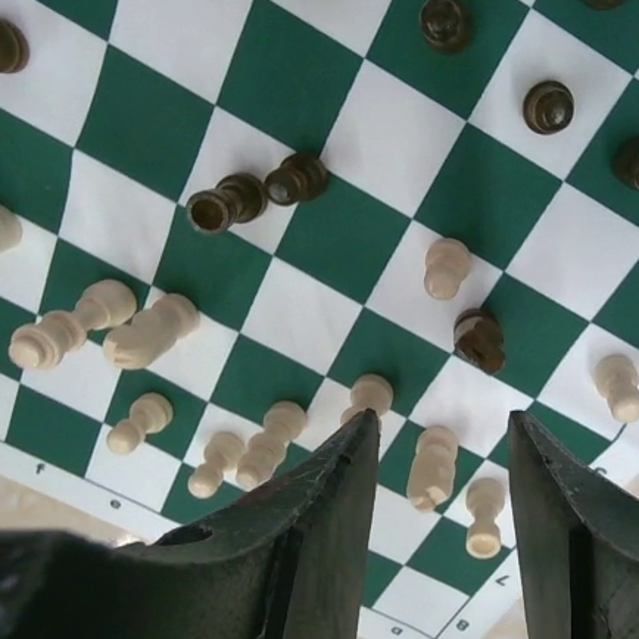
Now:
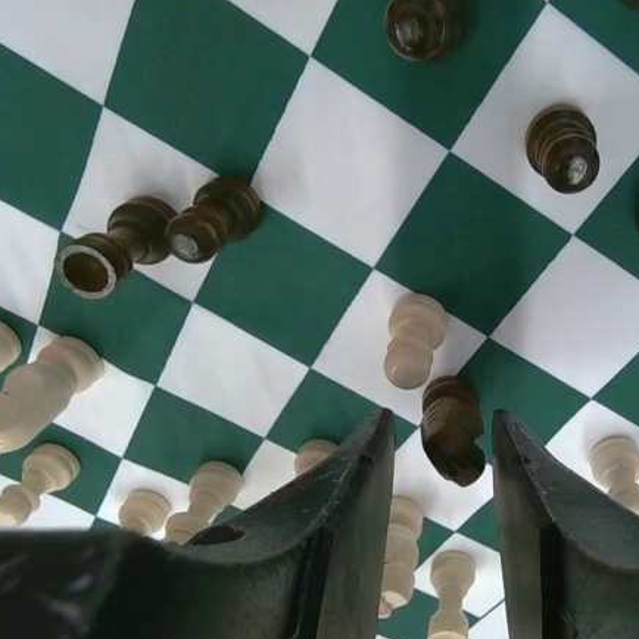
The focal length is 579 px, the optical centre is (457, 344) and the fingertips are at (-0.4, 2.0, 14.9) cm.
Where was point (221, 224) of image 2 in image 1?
[302, 179]
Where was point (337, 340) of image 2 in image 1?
[385, 282]
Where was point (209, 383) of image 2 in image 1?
[282, 327]
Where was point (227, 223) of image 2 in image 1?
[305, 179]
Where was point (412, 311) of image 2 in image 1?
[444, 247]
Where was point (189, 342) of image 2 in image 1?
[268, 291]
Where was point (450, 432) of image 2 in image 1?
[478, 335]
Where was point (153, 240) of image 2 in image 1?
[249, 201]
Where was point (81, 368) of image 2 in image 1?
[185, 315]
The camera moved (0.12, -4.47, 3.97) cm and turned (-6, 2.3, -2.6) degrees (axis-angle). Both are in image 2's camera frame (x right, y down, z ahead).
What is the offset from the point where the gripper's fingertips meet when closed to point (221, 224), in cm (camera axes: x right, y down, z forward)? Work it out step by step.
Same point in image 1: (302, 179)
Lens distortion: small
With the camera's turn undone = (302, 179) rotated by (6, -2.3, 2.6) degrees = (280, 101)
Shift in y = 101 - 224 = -123 px
Pixels from centre = 101 - 344 = -243 px
Depth = (focal length × move down - pixels from centre × move ahead) / shift = (579 × (-4.47) - (-243) × 3.97) / (-123) = (-2588.13 - (-964.71)) / (-123) = -1623.42 / (-123) = 13.2 cm
Right of the camera = (x - centre x) × depth / focal length = (221 - 457) × 13.2 / 579 = -5.4 cm
Down from the camera = (y - centre y) × depth / focal length = (224 - 344) × 13.2 / 579 = -2.7 cm
Offset = (right, down, depth) - fingertips = (-5.4, -2.7, 13.2) - (-0.4, 2.0, 14.9) = (-5.0, -4.7, -1.7) cm
Would closing now pinch that exact spot? no
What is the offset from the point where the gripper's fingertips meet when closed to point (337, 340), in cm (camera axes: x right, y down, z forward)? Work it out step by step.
Same point in image 1: (385, 282)
Lens distortion: small
With the camera's turn undone = (385, 282) rotated by (6, -2.3, 2.6) degrees = (364, 215)
Shift in y = 215 - 340 = -125 px
Pixels from centre = 215 - 344 = -129 px
Depth = (focal length × move down - pixels from centre × move ahead) / shift = (579 × (-4.47) - (-129) × 3.97) / (-125) = (-2588.13 - (-512.13)) / (-125) = -2076 / (-125) = 16.6 cm
Right of the camera = (x - centre x) × depth / focal length = (337 - 457) × 16.6 / 579 = -3.4 cm
Down from the camera = (y - centre y) × depth / focal length = (340 - 344) × 16.6 / 579 = -0.1 cm
Offset = (right, down, depth) - fingertips = (-3.4, -0.1, 16.6) - (-0.4, 2.0, 14.9) = (-3.0, -2.1, 1.7) cm
Would closing now pinch that exact spot? no
